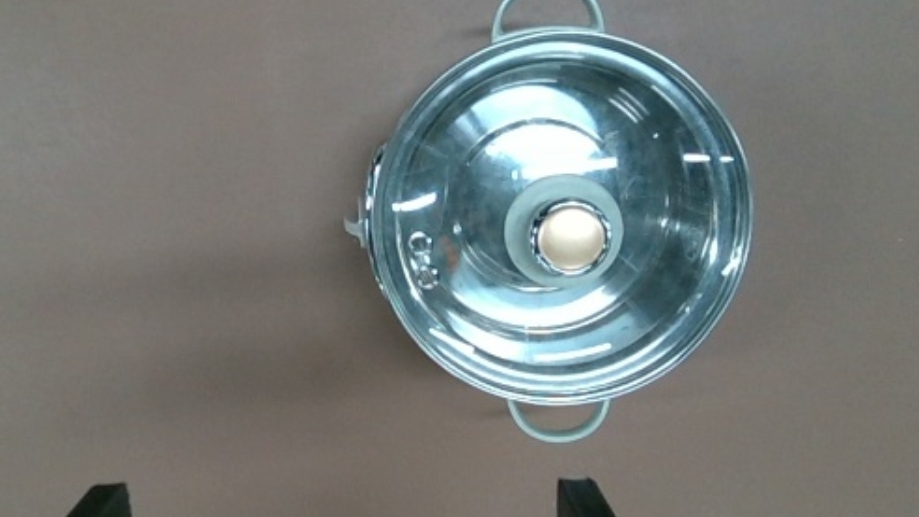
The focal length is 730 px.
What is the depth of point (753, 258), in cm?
58.4
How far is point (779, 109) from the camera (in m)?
0.56
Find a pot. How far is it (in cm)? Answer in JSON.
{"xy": [551, 223], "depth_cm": 40.8}
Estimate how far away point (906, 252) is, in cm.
57.3
